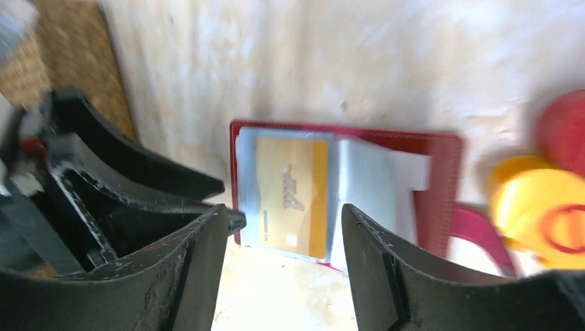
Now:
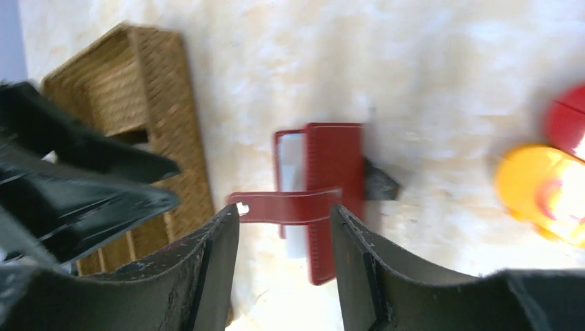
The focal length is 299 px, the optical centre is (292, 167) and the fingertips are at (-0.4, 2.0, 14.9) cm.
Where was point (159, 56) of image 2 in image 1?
[68, 33]
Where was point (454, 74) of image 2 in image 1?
[441, 65]
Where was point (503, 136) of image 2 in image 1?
[497, 142]
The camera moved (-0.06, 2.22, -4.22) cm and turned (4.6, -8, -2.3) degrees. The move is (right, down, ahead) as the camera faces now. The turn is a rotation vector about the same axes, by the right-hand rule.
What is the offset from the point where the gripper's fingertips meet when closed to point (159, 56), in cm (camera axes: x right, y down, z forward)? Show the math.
Match in image 1: (68, 33)
Lens distortion: small
Corrected for the turn = (68, 33) rotated by (-4.6, 8, 2.3) degrees = (137, 64)
Disparity in x = 137 - 159 = -22 px
Pixels from centre = 137 - 292 = -155 px
Depth = (focal length * move right - pixels from centre * move ahead) / disparity = (299 * (-0.06) - (-155) * (-4.22)) / (-22) = (-17.94 - 654.1) / (-22) = -672.04 / (-22) = 30.5 cm
Right of the camera: about -13.7 cm
Down from the camera: about -11.4 cm
Offset = (right, down, depth) - fingertips = (-13.7, -11.4, 30.5) - (-0.4, 2.0, 14.9) = (-13.3, -13.4, 15.6) cm
Between the fingers? no
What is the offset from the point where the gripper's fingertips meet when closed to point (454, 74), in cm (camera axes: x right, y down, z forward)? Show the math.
Match in image 1: (441, 65)
Lens distortion: small
Corrected for the turn = (441, 65) rotated by (-4.6, 8, 2.3) degrees = (497, 91)
Disparity in x = 497 - 454 = 43 px
Pixels from centre = 497 - 292 = 205 px
Depth = (focal length * move right - pixels from centre * move ahead) / disparity = (299 * (-0.06) - 205 * (-4.22)) / 43 = (-17.94 - (-865.1)) / 43 = 847.16 / 43 = 19.7 cm
Right of the camera = (x - centre x) * depth / focal length = (454 - 292) * 19.7 / 299 = 10.7 cm
Down from the camera = (y - centre y) * depth / focal length = (74 - 167) * 19.7 / 299 = -6.1 cm
Offset = (right, down, depth) - fingertips = (10.7, -6.1, 19.7) - (-0.4, 2.0, 14.9) = (11.1, -8.1, 4.8) cm
Between the fingers? no
